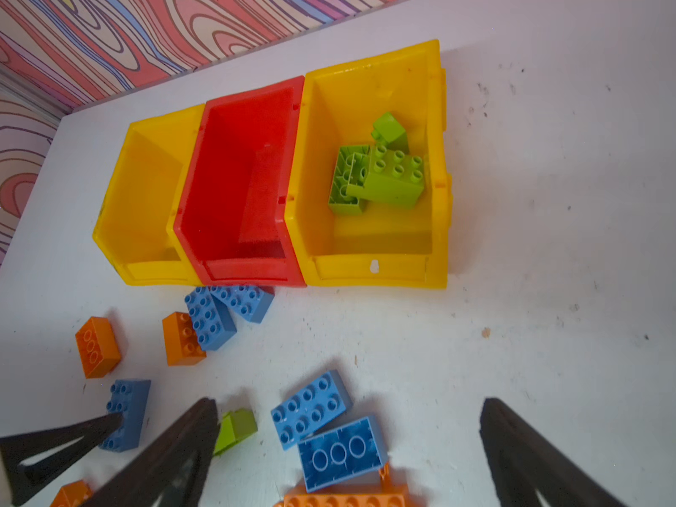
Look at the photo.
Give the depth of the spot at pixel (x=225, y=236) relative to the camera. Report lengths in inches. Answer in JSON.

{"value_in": 12.8}

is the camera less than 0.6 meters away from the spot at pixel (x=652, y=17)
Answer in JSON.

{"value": true}

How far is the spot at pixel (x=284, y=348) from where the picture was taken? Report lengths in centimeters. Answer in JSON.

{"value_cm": 28.3}

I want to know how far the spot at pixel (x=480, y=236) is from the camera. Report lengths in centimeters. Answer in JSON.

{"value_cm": 24.8}

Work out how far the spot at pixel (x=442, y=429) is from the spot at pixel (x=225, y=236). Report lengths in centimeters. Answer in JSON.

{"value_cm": 27.5}

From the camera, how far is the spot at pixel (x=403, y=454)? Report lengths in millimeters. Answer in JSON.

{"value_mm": 220}

